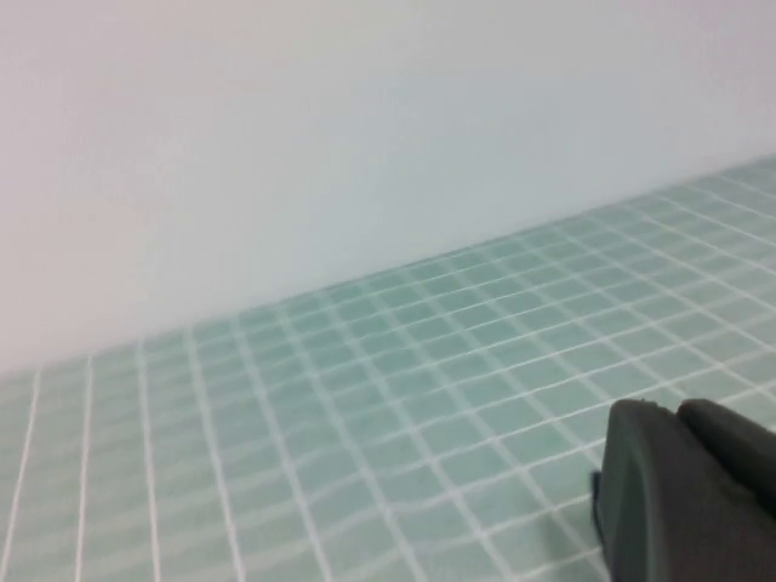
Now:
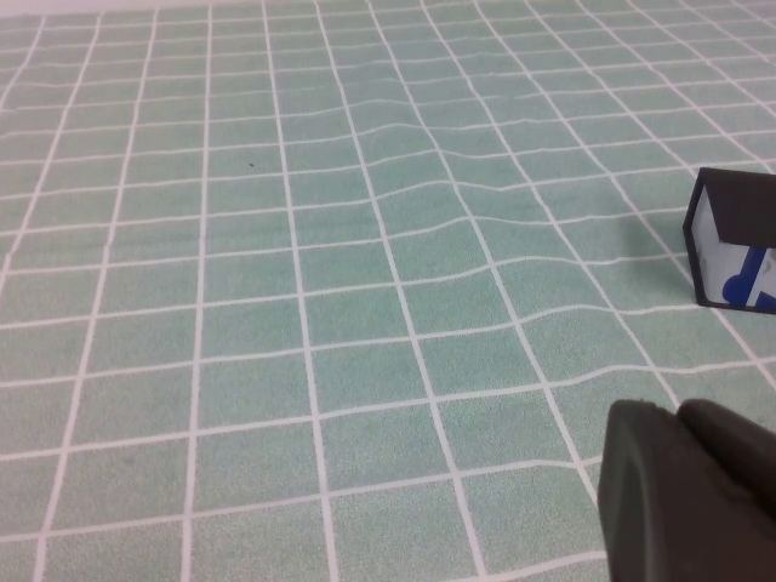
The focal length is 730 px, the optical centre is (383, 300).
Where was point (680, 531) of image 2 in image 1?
on the gripper
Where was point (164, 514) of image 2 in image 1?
out of view
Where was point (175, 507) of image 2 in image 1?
out of view
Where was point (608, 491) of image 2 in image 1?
on the gripper
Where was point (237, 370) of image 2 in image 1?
out of view
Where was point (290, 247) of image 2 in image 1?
out of view
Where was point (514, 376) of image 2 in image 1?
out of view
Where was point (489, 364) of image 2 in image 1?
out of view
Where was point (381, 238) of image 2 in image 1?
out of view
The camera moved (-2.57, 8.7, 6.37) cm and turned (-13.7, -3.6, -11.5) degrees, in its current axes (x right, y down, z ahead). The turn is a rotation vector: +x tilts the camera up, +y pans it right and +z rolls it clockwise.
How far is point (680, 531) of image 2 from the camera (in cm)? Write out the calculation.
Match in image 1: it moves with the camera, so can't triangulate
Depth ≈ 7.6 cm
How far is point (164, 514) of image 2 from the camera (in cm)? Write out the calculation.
Match in image 1: out of view, so can't triangulate
Depth ≈ 26.8 cm
